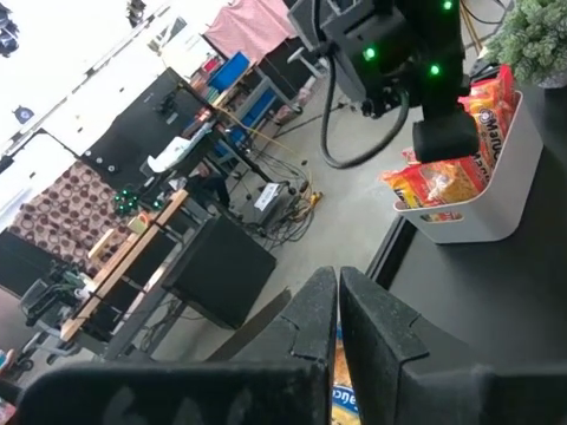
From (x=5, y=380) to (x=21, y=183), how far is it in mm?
2057

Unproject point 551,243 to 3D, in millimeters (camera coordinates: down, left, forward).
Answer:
(34, -287, 393)

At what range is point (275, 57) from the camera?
5285mm

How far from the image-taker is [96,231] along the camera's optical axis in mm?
4083

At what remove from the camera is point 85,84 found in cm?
453.0

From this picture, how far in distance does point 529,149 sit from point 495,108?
7.3 cm

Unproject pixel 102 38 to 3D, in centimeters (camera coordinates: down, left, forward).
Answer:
(-206.3, 214.2, 462.7)

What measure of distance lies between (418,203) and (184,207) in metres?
2.699

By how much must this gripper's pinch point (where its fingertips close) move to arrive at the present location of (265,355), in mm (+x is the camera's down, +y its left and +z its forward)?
(2, 18, -49)

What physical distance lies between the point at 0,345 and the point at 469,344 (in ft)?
16.147

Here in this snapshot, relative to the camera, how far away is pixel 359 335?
0.259ft

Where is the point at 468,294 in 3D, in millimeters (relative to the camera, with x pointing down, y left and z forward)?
(95, -213, 429)

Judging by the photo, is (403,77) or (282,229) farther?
(282,229)

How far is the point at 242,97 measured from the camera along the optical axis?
514.3 cm

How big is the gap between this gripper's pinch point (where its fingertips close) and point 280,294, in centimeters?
245.9

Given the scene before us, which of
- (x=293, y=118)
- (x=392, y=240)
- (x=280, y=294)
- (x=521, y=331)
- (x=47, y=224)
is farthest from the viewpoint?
(x=293, y=118)

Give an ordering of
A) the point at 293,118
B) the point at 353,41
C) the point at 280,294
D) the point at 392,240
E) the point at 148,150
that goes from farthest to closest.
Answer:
1. the point at 293,118
2. the point at 148,150
3. the point at 280,294
4. the point at 392,240
5. the point at 353,41

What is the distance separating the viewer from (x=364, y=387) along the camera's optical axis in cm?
7.7

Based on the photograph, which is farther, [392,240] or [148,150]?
[148,150]

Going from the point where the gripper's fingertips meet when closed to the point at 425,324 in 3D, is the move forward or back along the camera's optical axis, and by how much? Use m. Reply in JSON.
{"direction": "back", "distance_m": 0.039}

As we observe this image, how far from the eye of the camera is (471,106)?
46.4 centimetres

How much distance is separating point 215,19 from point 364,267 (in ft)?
14.757

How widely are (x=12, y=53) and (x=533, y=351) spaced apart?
16.961ft

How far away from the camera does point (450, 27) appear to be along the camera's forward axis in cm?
33.0

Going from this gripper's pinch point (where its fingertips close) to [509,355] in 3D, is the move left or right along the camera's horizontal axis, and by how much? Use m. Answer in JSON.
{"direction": "right", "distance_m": 0.199}

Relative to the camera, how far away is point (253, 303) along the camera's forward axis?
2746mm
